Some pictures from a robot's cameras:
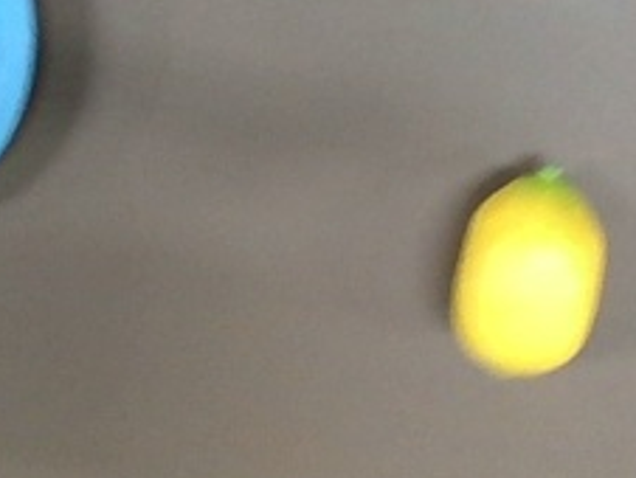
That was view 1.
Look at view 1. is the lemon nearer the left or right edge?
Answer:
right
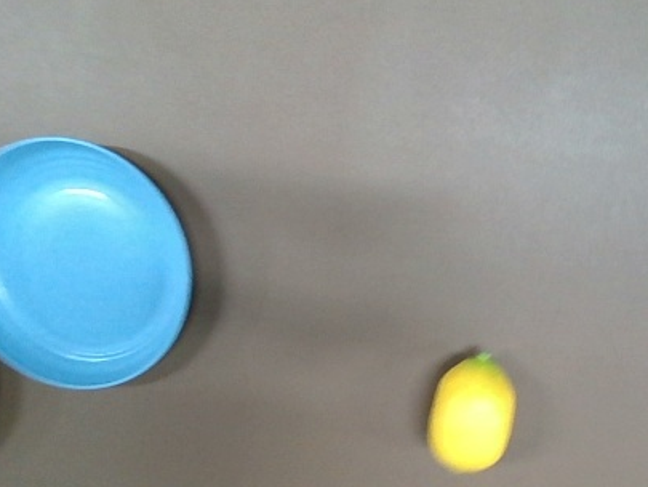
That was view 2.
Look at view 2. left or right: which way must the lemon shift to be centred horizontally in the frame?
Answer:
left
